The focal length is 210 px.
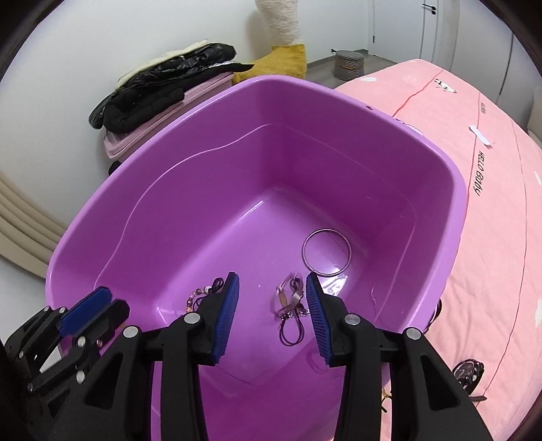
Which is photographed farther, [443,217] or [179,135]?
[179,135]

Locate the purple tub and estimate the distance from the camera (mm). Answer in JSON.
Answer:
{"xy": [189, 142], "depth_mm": 189}

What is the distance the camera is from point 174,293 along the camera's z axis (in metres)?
0.282

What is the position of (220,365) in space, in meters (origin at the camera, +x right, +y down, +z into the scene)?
(-0.071, 0.181, 0.235)

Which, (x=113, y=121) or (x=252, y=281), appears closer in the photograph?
(x=252, y=281)

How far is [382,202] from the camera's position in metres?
0.207

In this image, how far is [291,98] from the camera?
0.646 ft

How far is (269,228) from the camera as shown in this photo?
311mm

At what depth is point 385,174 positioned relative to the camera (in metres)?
0.182

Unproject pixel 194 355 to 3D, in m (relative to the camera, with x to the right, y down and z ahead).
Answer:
(-0.027, 0.044, 0.061)

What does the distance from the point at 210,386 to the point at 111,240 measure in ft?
0.739

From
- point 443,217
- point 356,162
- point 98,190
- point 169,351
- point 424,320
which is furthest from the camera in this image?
point 356,162

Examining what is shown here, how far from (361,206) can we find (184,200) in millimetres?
214

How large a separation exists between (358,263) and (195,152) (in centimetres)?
25.1

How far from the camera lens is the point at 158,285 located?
0.266 m

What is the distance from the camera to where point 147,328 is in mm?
230

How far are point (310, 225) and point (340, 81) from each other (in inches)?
68.23

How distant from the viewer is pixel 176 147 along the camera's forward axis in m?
0.181
